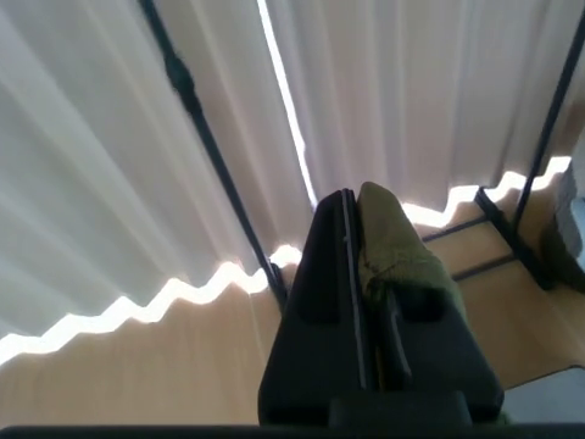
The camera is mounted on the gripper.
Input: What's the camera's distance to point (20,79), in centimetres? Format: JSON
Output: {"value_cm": 72.3}
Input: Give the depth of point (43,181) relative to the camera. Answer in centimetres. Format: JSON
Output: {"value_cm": 90.0}
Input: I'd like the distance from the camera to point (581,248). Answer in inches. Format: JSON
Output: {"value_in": 28.9}
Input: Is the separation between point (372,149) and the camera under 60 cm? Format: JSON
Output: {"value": false}
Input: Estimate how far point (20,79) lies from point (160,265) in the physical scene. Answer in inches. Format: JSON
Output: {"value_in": 25.1}
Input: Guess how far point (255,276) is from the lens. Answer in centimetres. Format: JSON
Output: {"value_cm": 130.9}
